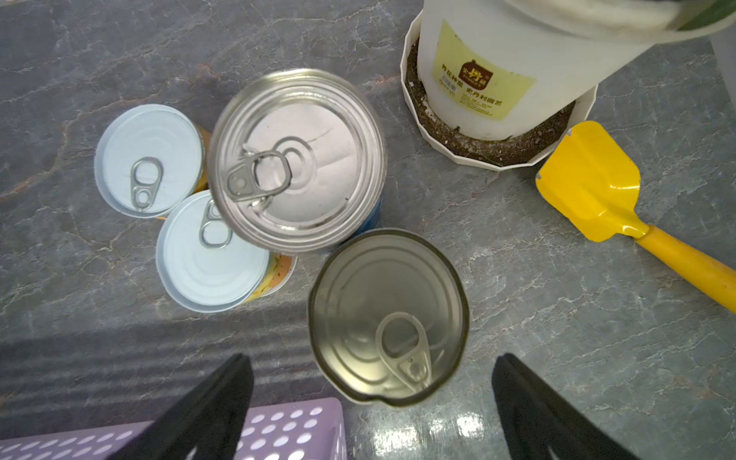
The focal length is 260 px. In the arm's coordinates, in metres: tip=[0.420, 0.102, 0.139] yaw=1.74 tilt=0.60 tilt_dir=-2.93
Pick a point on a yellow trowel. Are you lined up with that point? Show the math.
Yellow trowel: pixel (589, 183)
Going straight down, the gripper lands at: (372, 352)
Offset right in the image: about 0.177 m
Offset up in the image: about 0.100 m
Image right, in the arm's axes = (cos(yaw), sin(yaw)) = (cos(1.74), sin(1.74)) = (-0.168, 0.986)
Image up, in the arm's axes = (-sin(yaw), cos(yaw)) = (-0.986, -0.168)
Move = offset right * image right + offset up * image up = 0.177 * (-0.168, 0.986) + 0.100 * (-0.986, -0.168) = (-0.128, 0.158) m
Goal = tip + move = (0.420, 0.102) + (-0.128, 0.158) = (0.292, 0.260) m
Length of the move = sqrt((-0.128)^2 + 0.158^2) = 0.203 m
Lined up (within 0.02 m)? 0.203 >= 0.02, so no
